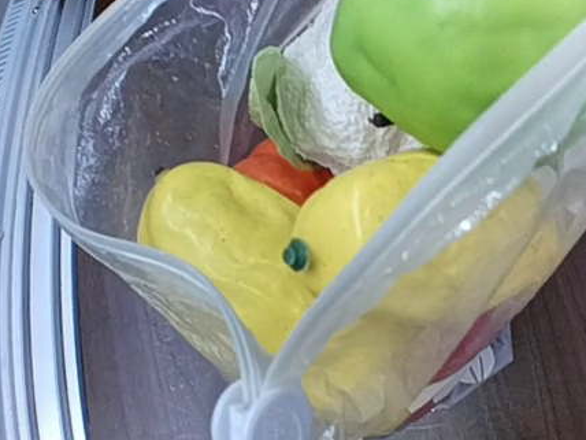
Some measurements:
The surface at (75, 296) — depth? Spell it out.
twelve inches

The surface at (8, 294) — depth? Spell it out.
twelve inches

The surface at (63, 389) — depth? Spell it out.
eleven inches

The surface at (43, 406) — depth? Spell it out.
eleven inches

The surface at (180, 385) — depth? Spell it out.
eleven inches

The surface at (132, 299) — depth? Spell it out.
twelve inches

